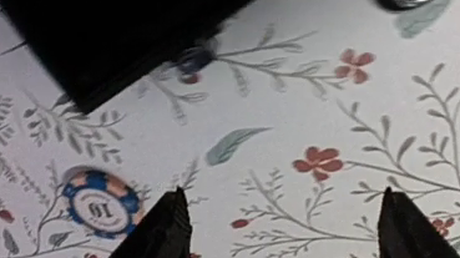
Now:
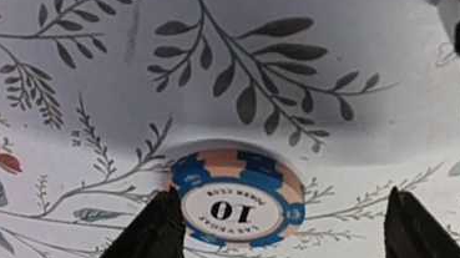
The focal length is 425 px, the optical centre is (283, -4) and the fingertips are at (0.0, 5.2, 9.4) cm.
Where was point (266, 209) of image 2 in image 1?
[113, 203]
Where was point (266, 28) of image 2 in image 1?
[57, 100]
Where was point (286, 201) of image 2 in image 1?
[117, 195]
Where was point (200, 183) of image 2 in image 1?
[73, 193]
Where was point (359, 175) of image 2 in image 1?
[151, 173]
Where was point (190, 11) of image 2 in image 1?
[30, 103]
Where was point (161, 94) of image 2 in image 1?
[41, 148]
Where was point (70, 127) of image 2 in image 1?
[19, 180]
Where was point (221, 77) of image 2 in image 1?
[56, 131]
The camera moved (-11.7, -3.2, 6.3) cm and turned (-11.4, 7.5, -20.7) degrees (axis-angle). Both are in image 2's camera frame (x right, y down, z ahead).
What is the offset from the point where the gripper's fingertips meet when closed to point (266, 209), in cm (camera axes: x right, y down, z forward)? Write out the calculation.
Match in image 1: (113, 203)
Lens distortion: too large to triangulate
Estimated depth ≈ 10.4 cm
Right of the camera ≈ -0.4 cm
Down from the camera ≈ 5.7 cm
Offset = (right, down, depth) - fingertips = (-0.4, 5.7, 10.4) - (0.0, 5.2, 9.4) = (-0.4, 0.5, 1.0) cm
Between the fingers? maybe
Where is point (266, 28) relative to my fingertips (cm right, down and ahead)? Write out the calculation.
Match in image 1: (57, 100)
Lens distortion: too large to triangulate
Estimated depth ≈ 8.6 cm
Right of the camera = (x - centre x) * depth / focal length = (266 - 283) * 8.6 / 425 = -0.3 cm
Down from the camera = (y - centre y) * depth / focal length = (28 - (-4)) * 8.6 / 425 = 0.6 cm
Offset = (right, down, depth) - fingertips = (-0.3, 0.6, 8.6) - (0.0, 5.2, 9.4) = (-0.3, -4.6, -0.8) cm
Between the fingers? no
